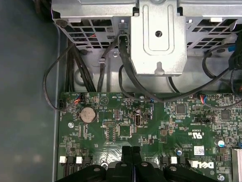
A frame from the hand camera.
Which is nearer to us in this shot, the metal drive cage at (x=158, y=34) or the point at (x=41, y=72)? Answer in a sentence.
From the camera's viewpoint, the closer of the metal drive cage at (x=158, y=34) and the point at (x=41, y=72) is the metal drive cage at (x=158, y=34).

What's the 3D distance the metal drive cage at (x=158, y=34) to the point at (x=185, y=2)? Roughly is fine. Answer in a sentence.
The distance from the metal drive cage at (x=158, y=34) to the point at (x=185, y=2) is 38 millimeters.

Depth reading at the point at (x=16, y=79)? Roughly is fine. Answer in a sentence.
The point at (x=16, y=79) appears at a camera distance of 138 millimeters.

